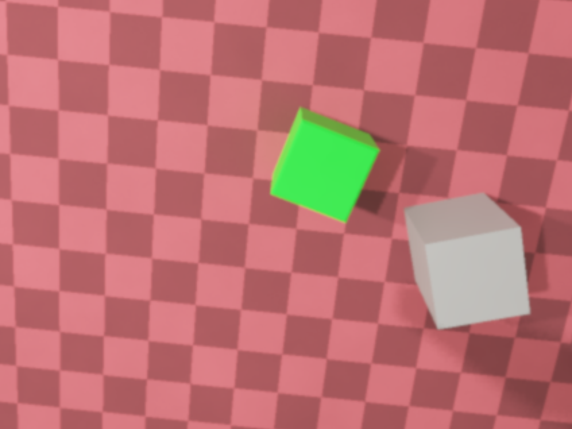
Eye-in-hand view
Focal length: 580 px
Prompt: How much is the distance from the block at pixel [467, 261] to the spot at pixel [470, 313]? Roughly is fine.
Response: 2 cm

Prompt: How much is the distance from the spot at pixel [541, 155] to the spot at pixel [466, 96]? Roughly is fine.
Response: 4 cm

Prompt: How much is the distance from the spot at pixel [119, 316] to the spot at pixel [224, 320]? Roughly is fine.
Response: 5 cm

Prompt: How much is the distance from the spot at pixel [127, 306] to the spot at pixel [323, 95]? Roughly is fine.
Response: 13 cm

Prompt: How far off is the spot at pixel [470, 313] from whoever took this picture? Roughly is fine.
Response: 22 cm

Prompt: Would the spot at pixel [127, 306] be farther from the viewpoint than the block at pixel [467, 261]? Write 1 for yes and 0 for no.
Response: 1

